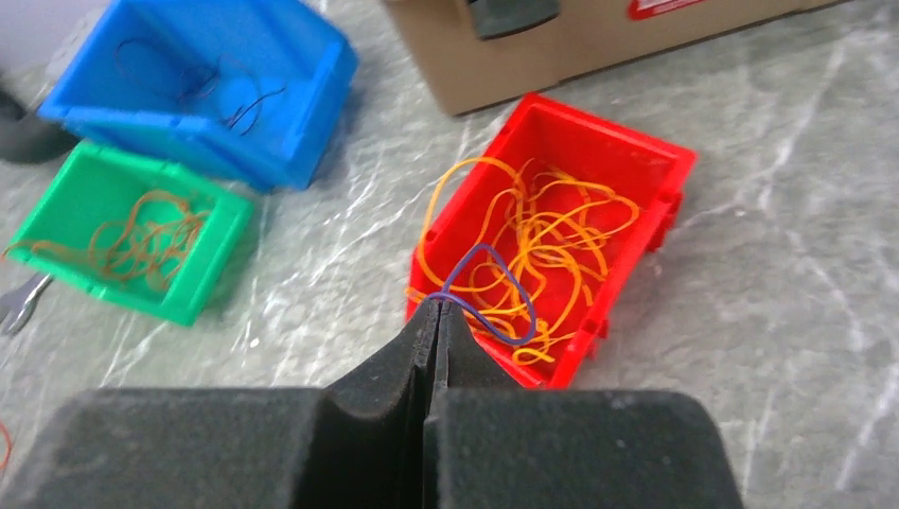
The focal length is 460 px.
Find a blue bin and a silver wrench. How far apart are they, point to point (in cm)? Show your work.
Blue bin: at (204, 84), depth: about 53.4 cm
Silver wrench: at (20, 299), depth: about 48.1 cm
Gap in the image plane: about 29.7 cm
Depth gap = 53.4 - 48.1 = 5.3 cm
Distance = sqrt(gap in the image plane^2 + depth gap^2) = sqrt(29.7^2 + 5.3^2) = 30.2 cm
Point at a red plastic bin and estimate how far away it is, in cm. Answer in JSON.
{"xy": [606, 154], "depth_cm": 30.9}
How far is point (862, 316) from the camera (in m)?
0.28
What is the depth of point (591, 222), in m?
0.34
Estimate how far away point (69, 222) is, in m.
0.43
